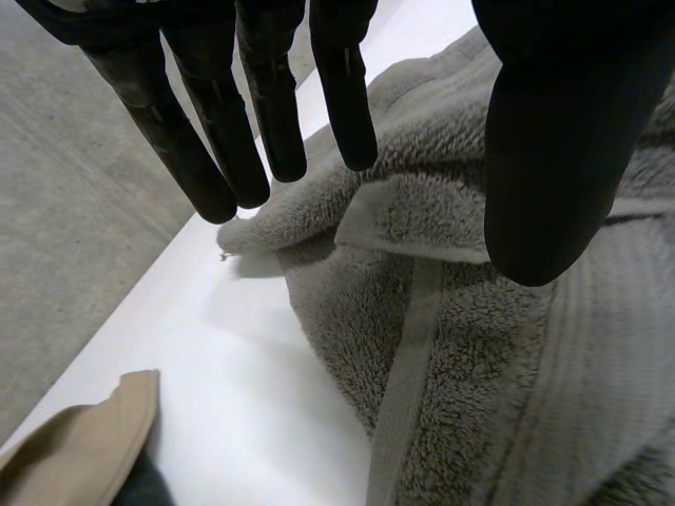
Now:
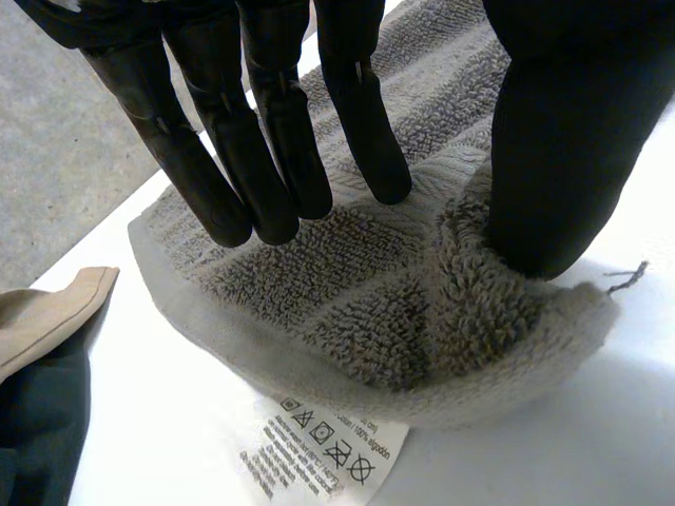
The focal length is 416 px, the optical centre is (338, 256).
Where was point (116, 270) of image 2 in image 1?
[156, 372]
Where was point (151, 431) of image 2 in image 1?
out of view
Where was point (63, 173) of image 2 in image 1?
[69, 275]
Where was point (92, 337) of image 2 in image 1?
[157, 448]
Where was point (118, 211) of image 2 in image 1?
[126, 303]
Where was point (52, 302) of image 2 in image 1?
[102, 416]
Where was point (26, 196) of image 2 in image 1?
[36, 304]
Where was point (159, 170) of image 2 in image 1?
[159, 255]
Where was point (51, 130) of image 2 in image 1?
[53, 236]
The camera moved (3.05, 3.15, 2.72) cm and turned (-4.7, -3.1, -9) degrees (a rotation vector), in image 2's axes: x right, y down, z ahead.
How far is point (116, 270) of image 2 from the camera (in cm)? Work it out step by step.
Match in image 1: (156, 372)
Lens distortion: small
Corrected for the turn = (156, 372) rotated by (4.7, 3.1, 9) degrees = (172, 307)
Parallax in x = 172 − 116 = 56 px
Pixels from centre = 172 − 338 = -166 px
Depth = (focal length × move right − pixels from centre × move ahead) / parallax = (416 × 3.05 − (-166) × 2.72) / 56 = (1268.8 − (-451.52)) / 56 = 1720.32 / 56 = 30.7 cm
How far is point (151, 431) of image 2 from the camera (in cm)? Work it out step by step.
Match in image 1: out of view, so can't triangulate
Estimated depth ≈ 15.4 cm
